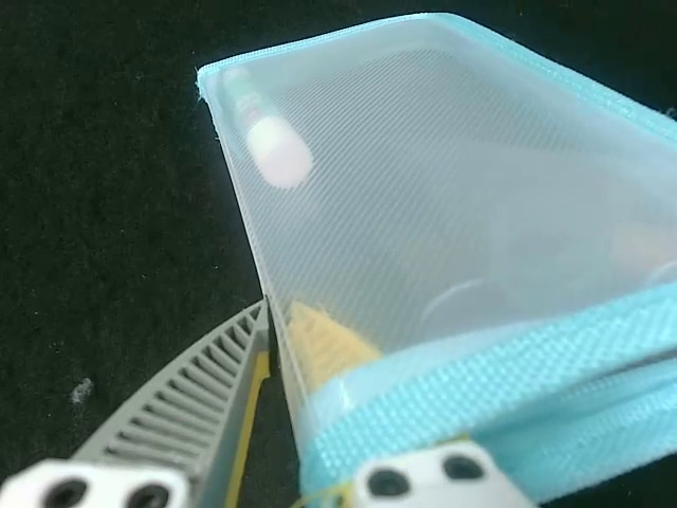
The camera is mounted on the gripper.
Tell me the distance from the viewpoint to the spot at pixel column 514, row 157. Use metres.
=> roughly 0.201 m
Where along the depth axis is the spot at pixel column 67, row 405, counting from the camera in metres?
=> roughly 0.201 m
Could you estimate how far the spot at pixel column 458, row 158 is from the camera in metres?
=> roughly 0.206 m
